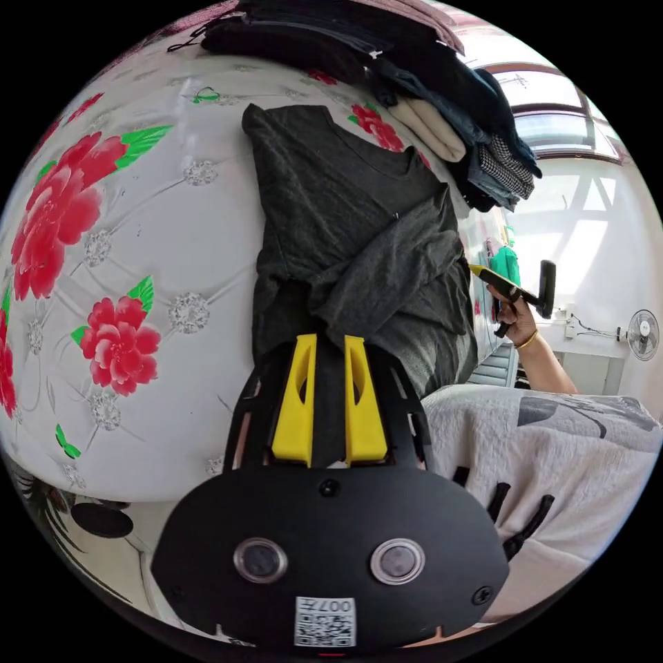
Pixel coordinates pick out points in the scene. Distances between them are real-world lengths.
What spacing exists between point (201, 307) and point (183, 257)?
0.048m

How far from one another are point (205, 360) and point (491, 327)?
39.62 inches

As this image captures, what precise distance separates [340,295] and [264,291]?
8.2 cm

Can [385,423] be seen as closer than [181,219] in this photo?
Yes

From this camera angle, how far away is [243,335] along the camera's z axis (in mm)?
166

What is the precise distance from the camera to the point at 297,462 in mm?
60

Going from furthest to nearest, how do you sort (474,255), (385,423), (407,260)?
(474,255) > (407,260) > (385,423)

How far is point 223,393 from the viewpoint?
15.4 centimetres

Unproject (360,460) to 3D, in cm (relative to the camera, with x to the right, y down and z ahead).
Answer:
(0.9, 4.4, 6.0)

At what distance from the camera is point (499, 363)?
1584 mm

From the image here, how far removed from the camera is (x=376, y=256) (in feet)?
0.802

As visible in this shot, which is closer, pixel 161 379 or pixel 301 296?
pixel 161 379

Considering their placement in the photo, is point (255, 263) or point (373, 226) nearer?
point (255, 263)

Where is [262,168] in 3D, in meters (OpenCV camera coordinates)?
(-0.071, -0.169, 0.144)

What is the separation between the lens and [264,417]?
71 mm

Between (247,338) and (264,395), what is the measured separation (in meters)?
0.104

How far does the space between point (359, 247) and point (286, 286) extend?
0.382 feet

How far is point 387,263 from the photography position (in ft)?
0.848

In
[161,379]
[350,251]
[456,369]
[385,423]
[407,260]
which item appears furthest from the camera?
[456,369]

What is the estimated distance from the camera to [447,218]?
377mm

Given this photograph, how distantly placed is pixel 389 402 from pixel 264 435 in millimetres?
52

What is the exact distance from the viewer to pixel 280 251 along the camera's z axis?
0.162 m

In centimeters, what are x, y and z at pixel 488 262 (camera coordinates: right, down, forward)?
(72.5, -34.9, 69.6)
